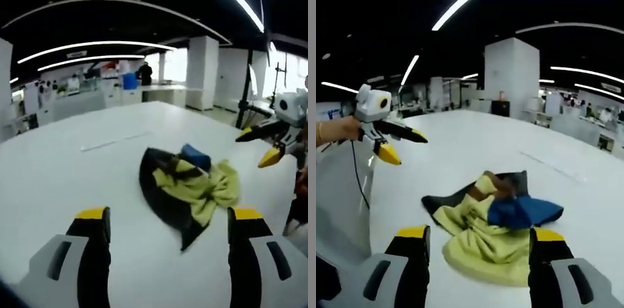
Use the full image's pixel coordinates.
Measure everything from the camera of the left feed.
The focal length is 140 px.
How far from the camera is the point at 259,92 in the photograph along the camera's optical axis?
285.3cm

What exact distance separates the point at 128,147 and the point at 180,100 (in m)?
2.93

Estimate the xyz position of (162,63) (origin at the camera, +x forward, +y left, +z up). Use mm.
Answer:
(4956, -254, 3928)

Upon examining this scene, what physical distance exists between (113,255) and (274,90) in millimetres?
1959

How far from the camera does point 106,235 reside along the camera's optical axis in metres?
0.08

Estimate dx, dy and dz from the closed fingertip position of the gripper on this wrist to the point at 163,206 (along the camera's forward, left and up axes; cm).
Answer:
(12.8, -0.7, -5.4)

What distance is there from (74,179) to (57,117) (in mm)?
954

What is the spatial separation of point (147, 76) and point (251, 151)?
4160mm

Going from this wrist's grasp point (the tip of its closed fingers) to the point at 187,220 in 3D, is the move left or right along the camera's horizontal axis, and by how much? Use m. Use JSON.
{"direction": "right", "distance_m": 0.047}

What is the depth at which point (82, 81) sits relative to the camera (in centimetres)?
448.1

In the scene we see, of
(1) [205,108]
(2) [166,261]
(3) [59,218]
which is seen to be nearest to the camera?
(2) [166,261]

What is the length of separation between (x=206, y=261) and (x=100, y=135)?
22.35 inches

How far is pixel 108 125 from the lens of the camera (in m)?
0.66

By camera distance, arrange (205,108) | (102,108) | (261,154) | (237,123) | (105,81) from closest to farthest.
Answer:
(261,154) → (237,123) → (102,108) → (105,81) → (205,108)

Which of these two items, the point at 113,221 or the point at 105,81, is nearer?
the point at 113,221

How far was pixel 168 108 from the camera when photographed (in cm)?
95.2

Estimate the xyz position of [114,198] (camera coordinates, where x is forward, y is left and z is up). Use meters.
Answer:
(0.283, 0.089, -0.098)

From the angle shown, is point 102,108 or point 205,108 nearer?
point 102,108

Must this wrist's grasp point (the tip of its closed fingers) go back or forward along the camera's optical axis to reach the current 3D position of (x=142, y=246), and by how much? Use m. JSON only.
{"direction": "forward", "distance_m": 0.069}

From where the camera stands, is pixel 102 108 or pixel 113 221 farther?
pixel 102 108

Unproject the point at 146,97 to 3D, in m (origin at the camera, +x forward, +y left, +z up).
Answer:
(2.987, 0.191, 1.303)

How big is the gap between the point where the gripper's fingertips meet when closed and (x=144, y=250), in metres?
0.13

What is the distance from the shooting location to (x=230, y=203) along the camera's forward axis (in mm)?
237

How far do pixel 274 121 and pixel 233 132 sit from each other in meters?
0.42

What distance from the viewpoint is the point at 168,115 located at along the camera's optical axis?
791 mm

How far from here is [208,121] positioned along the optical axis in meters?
0.72

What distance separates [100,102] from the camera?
1.07 meters
